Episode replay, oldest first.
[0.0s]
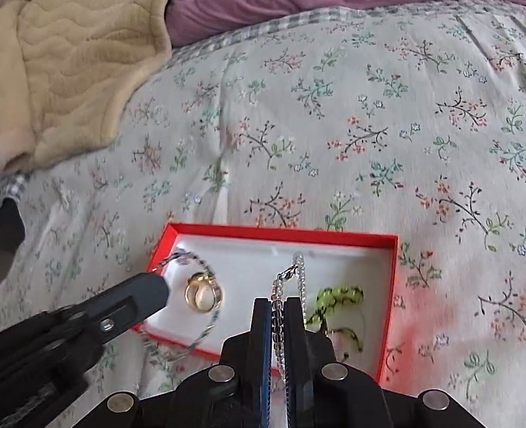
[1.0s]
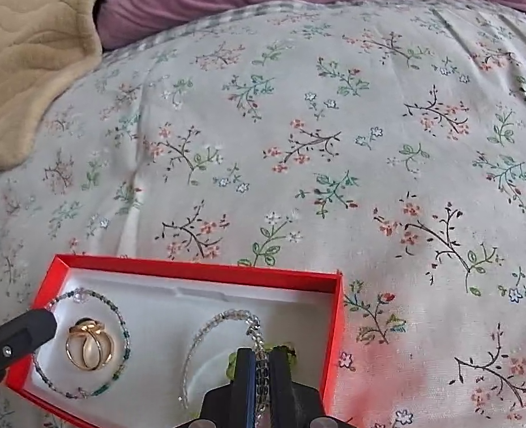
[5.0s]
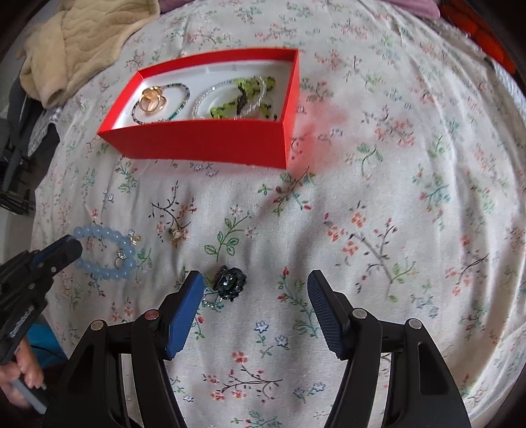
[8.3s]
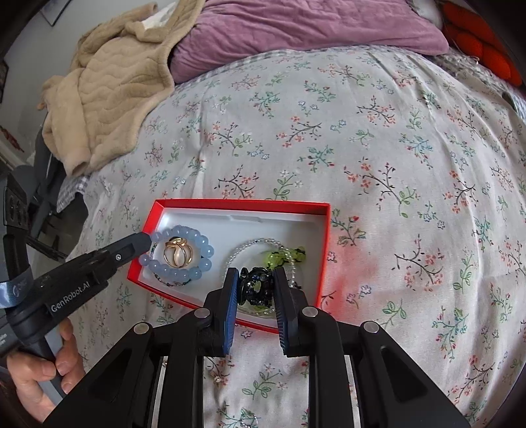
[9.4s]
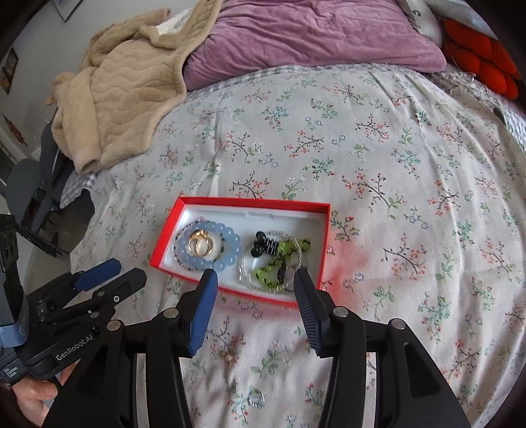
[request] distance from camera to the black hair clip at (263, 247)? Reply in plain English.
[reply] 190 mm.
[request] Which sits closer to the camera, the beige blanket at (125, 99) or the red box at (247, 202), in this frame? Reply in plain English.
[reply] Pretty sure it's the red box.
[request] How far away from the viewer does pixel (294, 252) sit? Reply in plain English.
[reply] I'd say 179 mm.
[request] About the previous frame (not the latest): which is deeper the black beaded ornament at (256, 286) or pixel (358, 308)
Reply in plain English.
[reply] Pixel (358, 308) is further away.
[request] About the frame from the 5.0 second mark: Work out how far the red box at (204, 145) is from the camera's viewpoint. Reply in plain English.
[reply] About 142 mm from the camera.
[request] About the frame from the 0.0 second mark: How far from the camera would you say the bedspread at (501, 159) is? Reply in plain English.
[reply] Somewhere near 235 mm.
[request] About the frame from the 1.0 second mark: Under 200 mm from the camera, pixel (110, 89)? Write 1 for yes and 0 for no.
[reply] 0
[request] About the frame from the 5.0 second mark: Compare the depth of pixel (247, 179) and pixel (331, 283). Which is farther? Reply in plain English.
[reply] Pixel (247, 179), it's more distant.
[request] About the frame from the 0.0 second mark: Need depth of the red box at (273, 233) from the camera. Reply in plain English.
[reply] The camera is 230 mm from the red box at (273, 233).
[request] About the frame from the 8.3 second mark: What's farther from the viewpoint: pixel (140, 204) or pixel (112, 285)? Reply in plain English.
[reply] The farther one is pixel (140, 204).
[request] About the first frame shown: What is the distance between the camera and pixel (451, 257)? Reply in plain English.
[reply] Looks like 215 mm.
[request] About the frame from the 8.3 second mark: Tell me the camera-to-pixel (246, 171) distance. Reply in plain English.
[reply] Roughly 247 mm from the viewpoint.
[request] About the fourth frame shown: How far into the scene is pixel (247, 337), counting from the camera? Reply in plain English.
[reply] I'd estimate 162 mm.
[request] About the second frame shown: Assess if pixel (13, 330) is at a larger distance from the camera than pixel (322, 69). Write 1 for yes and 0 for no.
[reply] 0
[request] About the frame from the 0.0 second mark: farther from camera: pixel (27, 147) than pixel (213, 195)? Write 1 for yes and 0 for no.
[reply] 1
